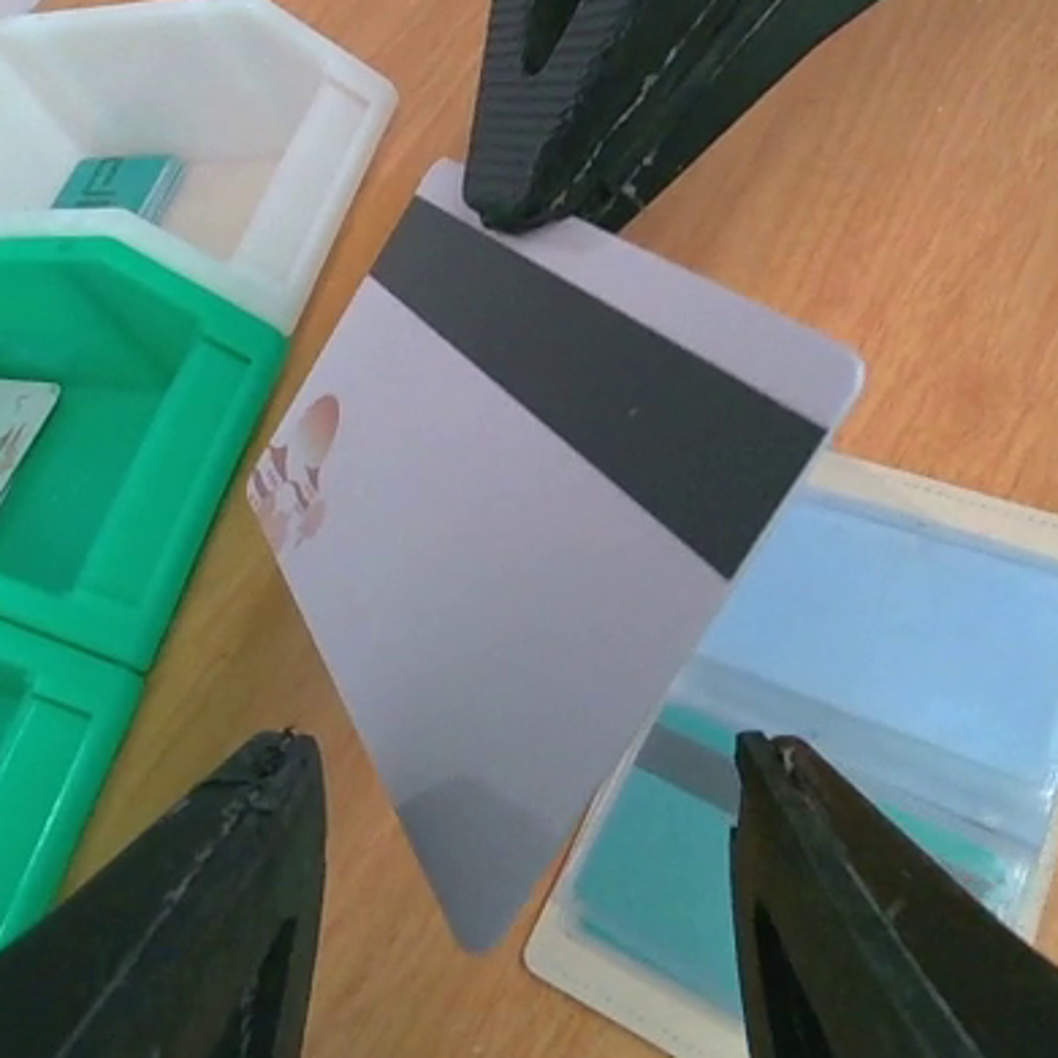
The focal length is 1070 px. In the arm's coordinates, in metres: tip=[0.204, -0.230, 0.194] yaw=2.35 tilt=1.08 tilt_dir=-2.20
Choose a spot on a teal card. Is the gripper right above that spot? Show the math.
Teal card: at (671, 883)
Going straight down, the gripper lands at: (527, 794)
Offset right in the image ~ -0.016 m, after correcting for the viewing angle (in raw pixels, the point is right of the landing spot)
Offset up in the image ~ 0.027 m, after correcting for the viewing angle (in raw pixels, the point is below the landing spot)
Image right, in the arm's axes = (cos(yaw), sin(yaw)) = (cos(2.35), sin(2.35)) = (-0.703, 0.711)
Image up, in the arm's axes = (-sin(yaw), cos(yaw)) = (-0.711, -0.703)
Move = offset right * image right + offset up * image up = -0.016 * (-0.703, 0.711) + 0.027 * (-0.711, -0.703) = (-0.008, -0.030) m
New position = tip + move = (0.204, -0.230) + (-0.008, -0.030) = (0.196, -0.260) m
Length of the move = sqrt((-0.008)**2 + (-0.030)**2) = 0.031 m
Lined up (within 0.02 m)? 0.031 >= 0.02, so no
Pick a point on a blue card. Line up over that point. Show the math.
Blue card: at (912, 630)
Going straight down, the gripper lands at: (527, 794)
Offset right in the image ~ 0.050 m
Offset up in the image ~ 0.084 m
Image right, in the arm's axes = (cos(yaw), sin(yaw)) = (cos(2.35), sin(2.35)) = (-0.703, 0.711)
Image up, in the arm's axes = (-sin(yaw), cos(yaw)) = (-0.711, -0.703)
Move = offset right * image right + offset up * image up = 0.050 * (-0.703, 0.711) + 0.084 * (-0.711, -0.703) = (-0.095, -0.024) m
New position = tip + move = (0.204, -0.230) + (-0.095, -0.024) = (0.109, -0.254) m
Length of the move = sqrt((-0.095)**2 + (-0.024)**2) = 0.098 m
Already lined up (within 0.02 m)? 0.098 >= 0.02, so no
